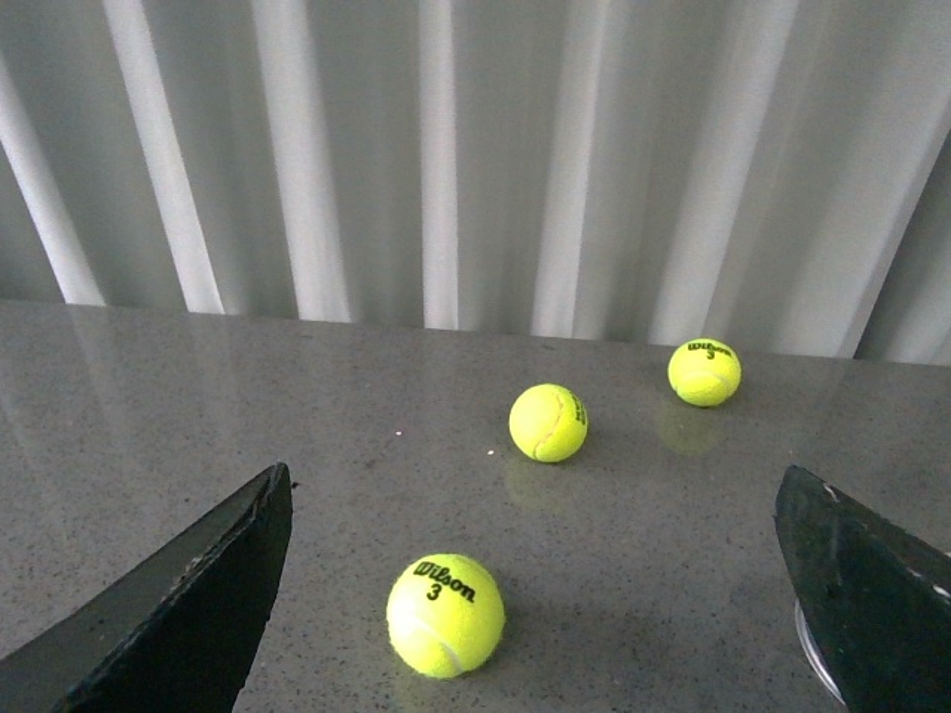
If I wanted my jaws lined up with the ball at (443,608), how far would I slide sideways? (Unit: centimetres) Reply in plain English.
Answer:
Centering the tool tip on the ball at (443,608) calls for a sideways translation of 2.6 centimetres to the left.
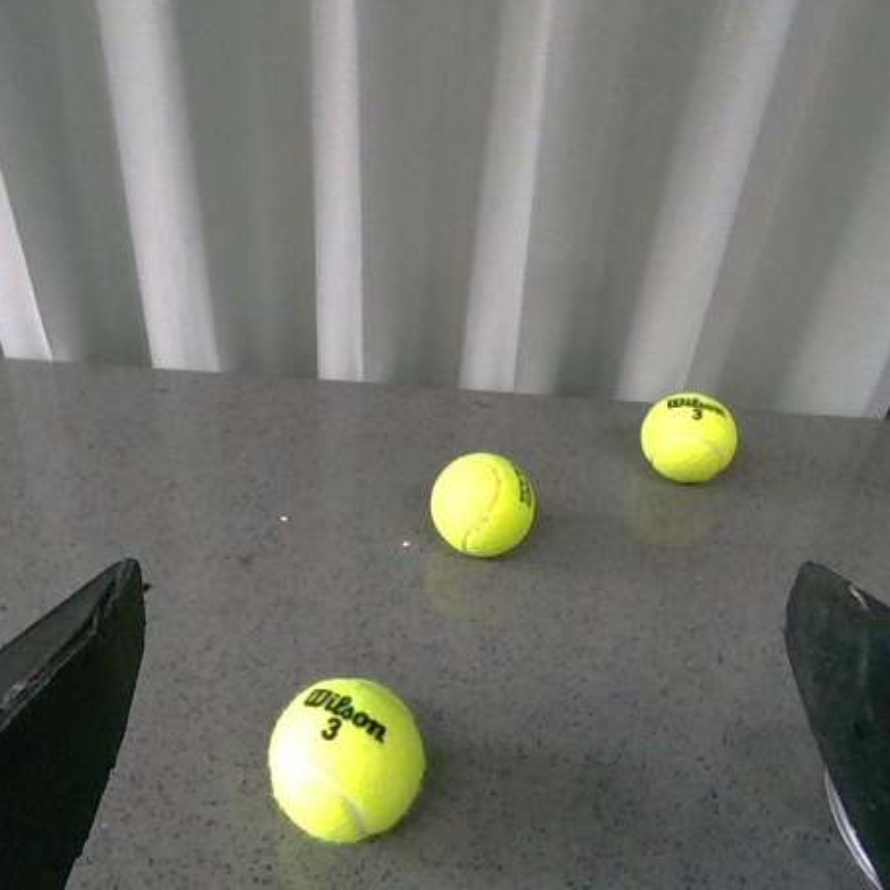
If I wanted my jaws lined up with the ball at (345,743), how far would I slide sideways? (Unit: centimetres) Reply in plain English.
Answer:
Centering the tool tip on the ball at (345,743) calls for a sideways translation of 2.6 centimetres to the left.
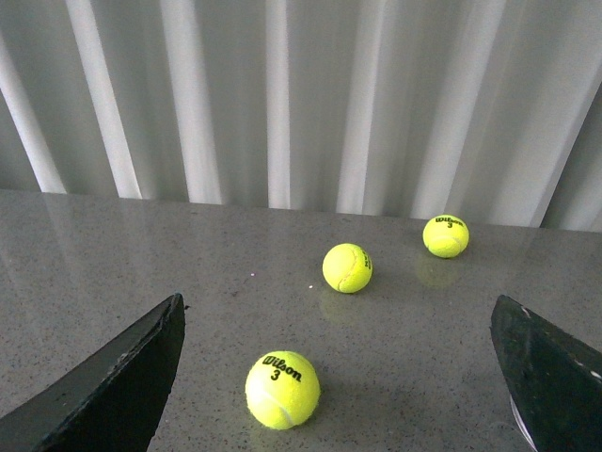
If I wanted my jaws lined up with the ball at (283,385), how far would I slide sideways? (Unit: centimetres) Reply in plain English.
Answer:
Centering the tool tip on the ball at (283,385) calls for a sideways translation of 2.3 centimetres to the left.
